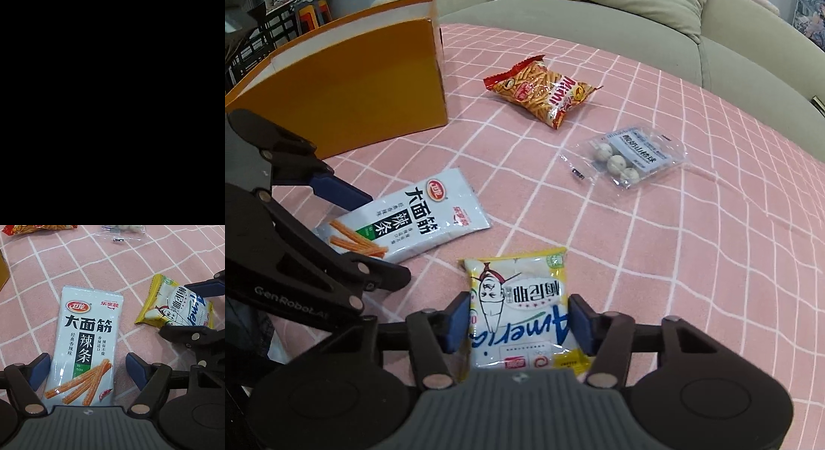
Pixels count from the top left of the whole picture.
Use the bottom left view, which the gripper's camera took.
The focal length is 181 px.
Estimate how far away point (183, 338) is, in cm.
13.9
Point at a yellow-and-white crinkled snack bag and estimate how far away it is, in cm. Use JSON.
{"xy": [172, 307], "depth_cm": 16.5}
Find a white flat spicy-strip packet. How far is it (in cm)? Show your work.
Position in the image: (84, 345)
Endpoints: (54, 348), (114, 355)
Span in pixels = √((114 − 54)² + (355 − 348)²) = 60 px
Actual span ≈ 5.2 cm
Distance from the camera = focal length × actual span ÷ span in pixels = 181 × 5.2 ÷ 60 = 15.7 cm
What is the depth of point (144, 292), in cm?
19.4
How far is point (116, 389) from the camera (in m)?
0.150
